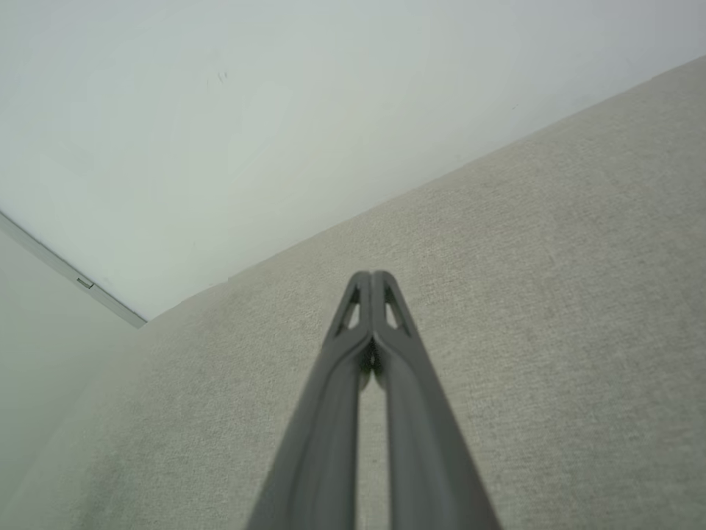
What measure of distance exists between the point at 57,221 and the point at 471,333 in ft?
3.22

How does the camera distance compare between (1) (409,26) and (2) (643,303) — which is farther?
(1) (409,26)

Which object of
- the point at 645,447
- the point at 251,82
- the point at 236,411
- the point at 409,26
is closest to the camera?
the point at 645,447

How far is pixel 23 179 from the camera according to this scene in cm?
78.1

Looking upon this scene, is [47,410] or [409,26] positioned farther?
[47,410]

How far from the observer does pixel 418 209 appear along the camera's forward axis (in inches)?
16.41

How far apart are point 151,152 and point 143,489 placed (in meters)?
0.59

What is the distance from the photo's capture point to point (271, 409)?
30.3 cm

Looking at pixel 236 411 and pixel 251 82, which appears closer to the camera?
pixel 236 411

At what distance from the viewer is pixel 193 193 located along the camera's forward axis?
2.435 ft

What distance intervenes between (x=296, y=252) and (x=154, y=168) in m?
0.40

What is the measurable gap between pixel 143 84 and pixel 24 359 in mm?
636

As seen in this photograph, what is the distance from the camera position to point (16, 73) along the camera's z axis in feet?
2.10

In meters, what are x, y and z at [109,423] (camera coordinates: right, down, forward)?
(-0.304, 0.198, 0.457)

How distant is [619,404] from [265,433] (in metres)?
0.24

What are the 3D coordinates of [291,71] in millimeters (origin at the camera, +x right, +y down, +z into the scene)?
(-96, -306, 569)

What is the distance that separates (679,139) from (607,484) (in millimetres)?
269

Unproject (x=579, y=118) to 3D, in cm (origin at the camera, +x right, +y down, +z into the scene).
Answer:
(25.2, -16.3, 38.7)

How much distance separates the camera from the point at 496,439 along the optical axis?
19.3cm

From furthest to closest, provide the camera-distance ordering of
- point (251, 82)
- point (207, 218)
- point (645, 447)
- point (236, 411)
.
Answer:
point (207, 218), point (251, 82), point (236, 411), point (645, 447)

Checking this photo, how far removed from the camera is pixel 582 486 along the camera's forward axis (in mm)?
160

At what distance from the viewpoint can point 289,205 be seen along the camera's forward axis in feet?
2.38

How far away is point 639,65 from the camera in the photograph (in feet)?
1.59
